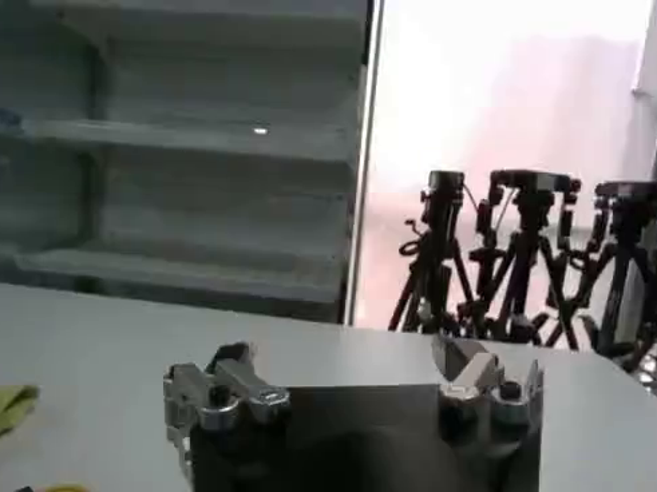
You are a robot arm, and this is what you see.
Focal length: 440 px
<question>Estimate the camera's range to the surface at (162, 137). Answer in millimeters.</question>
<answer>Estimated at 1139 mm.</answer>
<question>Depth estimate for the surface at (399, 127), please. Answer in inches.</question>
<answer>The surface at (399, 127) sits about 63.0 in away.</answer>
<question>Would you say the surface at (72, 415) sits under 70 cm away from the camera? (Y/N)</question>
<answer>Y</answer>
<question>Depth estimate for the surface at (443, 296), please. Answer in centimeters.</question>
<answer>Looks like 112.1 cm.</answer>
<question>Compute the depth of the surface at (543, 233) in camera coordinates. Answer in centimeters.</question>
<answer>I'd say 130.6 cm.</answer>
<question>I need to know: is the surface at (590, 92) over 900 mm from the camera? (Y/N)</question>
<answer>Y</answer>
